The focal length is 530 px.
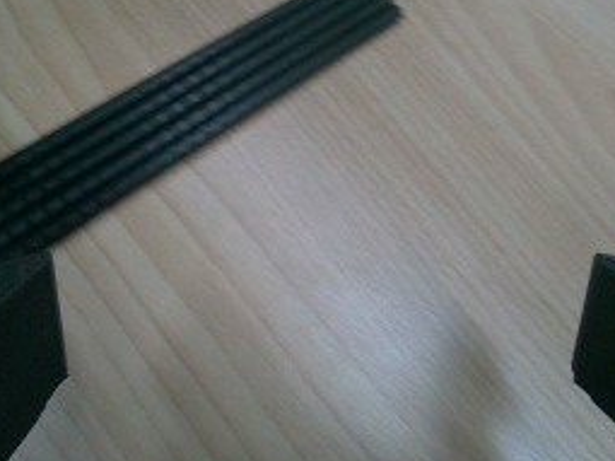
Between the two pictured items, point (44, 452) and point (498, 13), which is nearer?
point (44, 452)

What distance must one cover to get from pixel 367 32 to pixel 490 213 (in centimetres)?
6.1

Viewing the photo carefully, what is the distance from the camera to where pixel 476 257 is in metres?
0.13

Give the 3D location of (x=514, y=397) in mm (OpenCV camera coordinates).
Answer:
(46, 37, 118)

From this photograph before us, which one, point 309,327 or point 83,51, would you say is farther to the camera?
point 83,51

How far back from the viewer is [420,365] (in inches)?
4.68

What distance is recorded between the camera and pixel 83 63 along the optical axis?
0.463 feet

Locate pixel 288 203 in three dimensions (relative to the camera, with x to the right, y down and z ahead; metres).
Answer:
(-0.005, -0.007, 0.130)

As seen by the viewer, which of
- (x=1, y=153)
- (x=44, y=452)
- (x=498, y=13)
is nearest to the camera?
(x=44, y=452)

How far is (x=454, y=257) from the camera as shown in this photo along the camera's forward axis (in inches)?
5.07

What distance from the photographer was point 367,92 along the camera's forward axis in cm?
14.4

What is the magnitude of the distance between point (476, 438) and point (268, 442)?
0.146 feet

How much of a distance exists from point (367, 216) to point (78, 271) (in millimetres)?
71

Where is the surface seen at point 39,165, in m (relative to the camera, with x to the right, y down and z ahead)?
(-0.066, -0.016, 0.125)

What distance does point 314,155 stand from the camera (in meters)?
0.14

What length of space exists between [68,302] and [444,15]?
129mm

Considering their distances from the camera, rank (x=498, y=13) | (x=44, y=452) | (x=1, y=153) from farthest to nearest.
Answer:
(x=498, y=13)
(x=1, y=153)
(x=44, y=452)

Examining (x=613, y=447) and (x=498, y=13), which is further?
(x=498, y=13)

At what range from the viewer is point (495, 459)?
0.11 metres

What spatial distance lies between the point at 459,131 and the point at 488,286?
0.138 feet

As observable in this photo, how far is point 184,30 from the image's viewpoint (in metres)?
0.15

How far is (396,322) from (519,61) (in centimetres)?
8.4

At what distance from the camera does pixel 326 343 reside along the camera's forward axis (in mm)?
119
